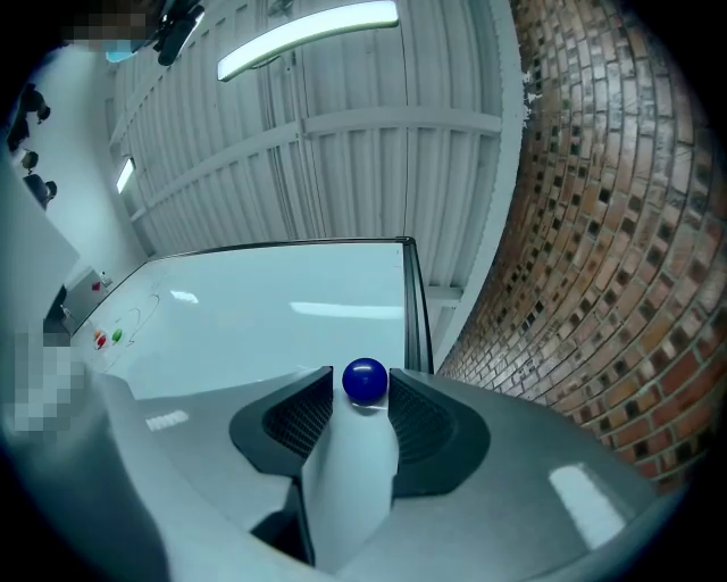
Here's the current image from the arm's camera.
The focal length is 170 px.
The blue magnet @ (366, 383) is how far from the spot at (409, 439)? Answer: About 4.2 cm.
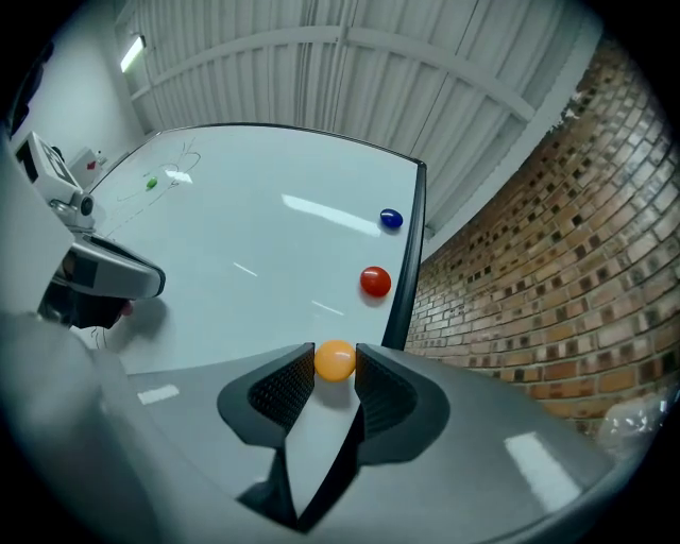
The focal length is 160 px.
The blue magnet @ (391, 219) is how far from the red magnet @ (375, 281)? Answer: About 8.9 cm.
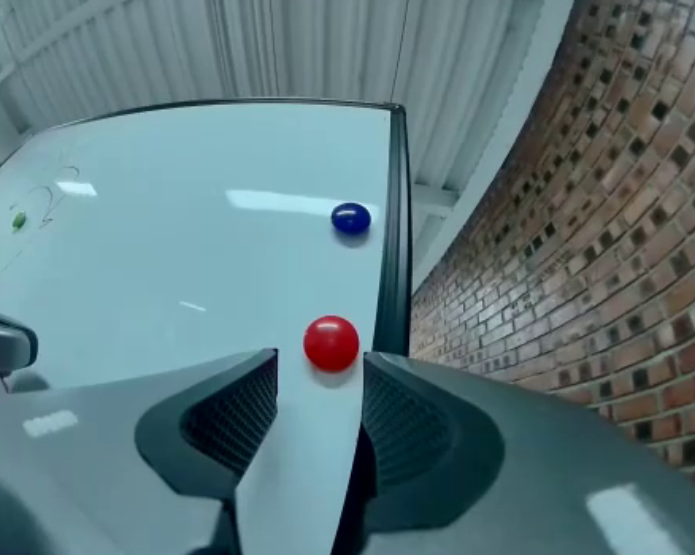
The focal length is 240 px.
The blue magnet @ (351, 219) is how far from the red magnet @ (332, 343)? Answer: About 8.9 cm.
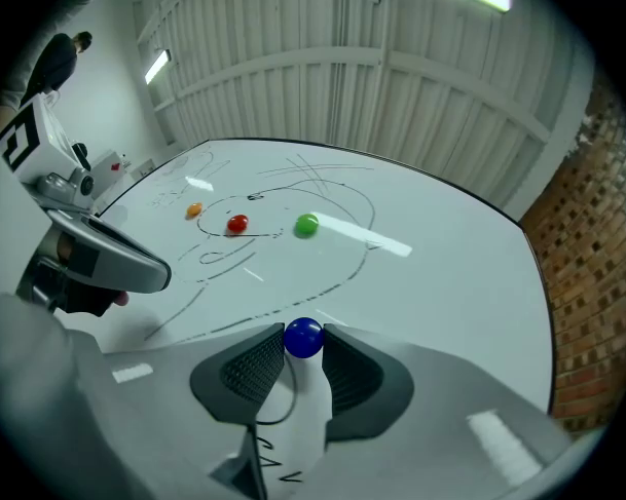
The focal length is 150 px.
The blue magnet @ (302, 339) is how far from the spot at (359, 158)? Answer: About 38.9 cm.
